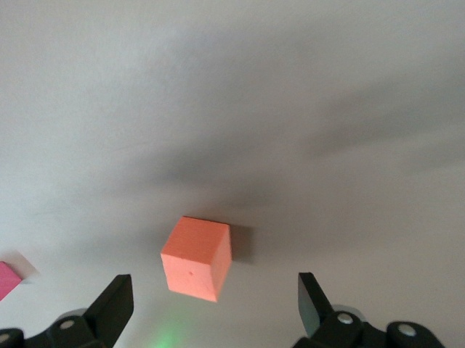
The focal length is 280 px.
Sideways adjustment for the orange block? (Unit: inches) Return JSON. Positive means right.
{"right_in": -1.0}
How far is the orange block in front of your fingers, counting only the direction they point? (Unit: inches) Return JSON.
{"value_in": 4.9}
